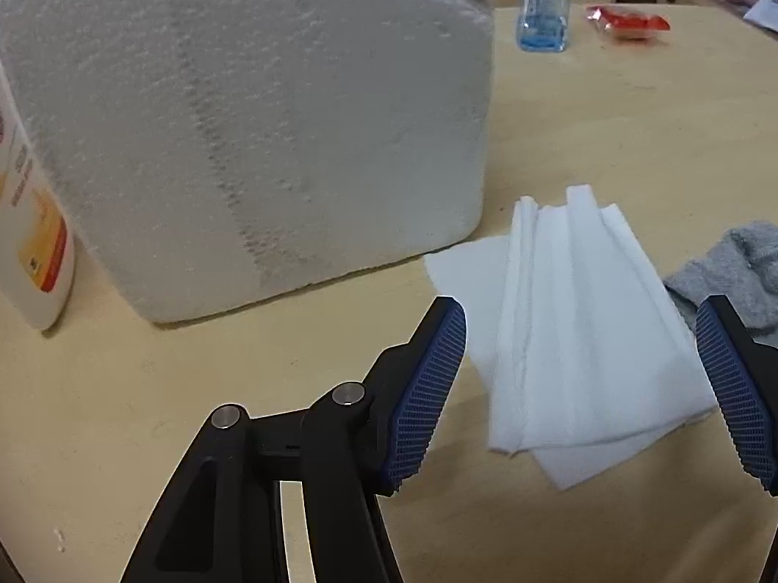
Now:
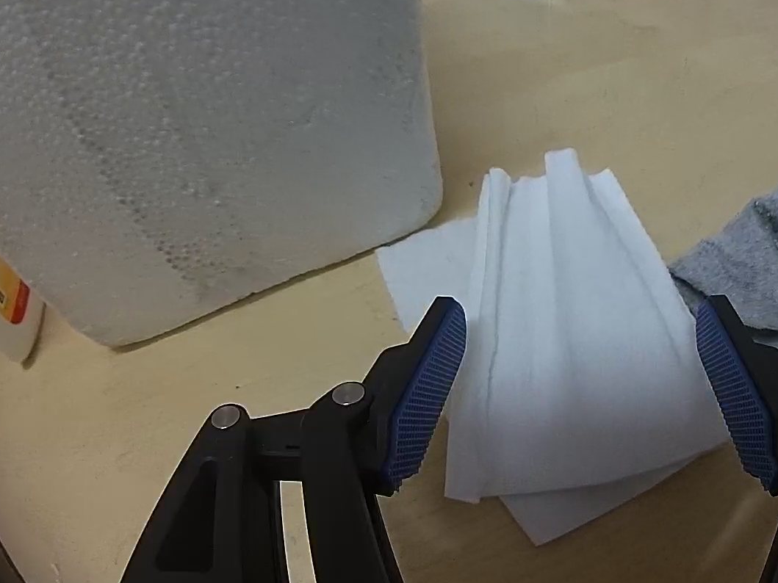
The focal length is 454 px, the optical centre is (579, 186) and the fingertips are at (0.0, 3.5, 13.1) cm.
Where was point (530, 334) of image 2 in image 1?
[555, 326]
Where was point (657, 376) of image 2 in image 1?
[659, 361]
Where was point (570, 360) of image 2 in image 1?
[587, 347]
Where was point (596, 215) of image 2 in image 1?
[608, 238]
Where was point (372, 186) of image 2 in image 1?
[432, 201]
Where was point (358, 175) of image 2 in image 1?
[424, 190]
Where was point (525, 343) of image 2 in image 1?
[551, 333]
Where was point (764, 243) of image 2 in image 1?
[738, 262]
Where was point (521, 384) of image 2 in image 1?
[548, 364]
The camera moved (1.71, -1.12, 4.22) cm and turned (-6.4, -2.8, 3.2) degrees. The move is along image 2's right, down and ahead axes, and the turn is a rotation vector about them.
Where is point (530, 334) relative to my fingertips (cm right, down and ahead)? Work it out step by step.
In image 1: (555, 326)
Lens distortion: small
Without the rotation = (555, 326) rotated by (6.4, 2.8, -3.2) degrees = (584, 272)
Shift in y = 272 - 334 = -62 px
Pixels from centre = 272 - 186 = 86 px
Depth = (focal length * move down - pixels from centre * move ahead) / shift = (454 * (-1.12) - 86 * 4.22) / (-62) = (-508.48 - 362.92) / (-62) = -871.4 / (-62) = 14.1 cm
Right of the camera ~ -1.6 cm
Down from the camera ~ 4.8 cm
Offset = (right, down, depth) - fingertips = (-1.6, 4.8, 14.1) - (0.0, 3.5, 13.1) = (-1.6, 1.3, 1.0) cm
Would closing now pinch that exact spot? maybe
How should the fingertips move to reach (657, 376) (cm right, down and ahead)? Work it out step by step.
In image 1: (659, 361)
Lens distortion: small
Without the rotation = (659, 361) rotated by (6.4, 2.8, -3.2) degrees = (687, 301)
Shift in y = 301 - 376 = -75 px
Pixels from centre = 301 - 186 = 115 px
Depth = (focal length * move down - pixels from centre * move ahead) / shift = (454 * (-1.12) - 115 * 4.22) / (-75) = (-508.48 - 485.3) / (-75) = -993.78 / (-75) = 13.3 cm
Right of the camera ~ 2.5 cm
Down from the camera ~ 6.0 cm
Offset = (right, down, depth) - fingertips = (2.5, 6.0, 13.3) - (0.0, 3.5, 13.1) = (2.5, 2.5, 0.2) cm
Would closing now pinch that exact spot? no
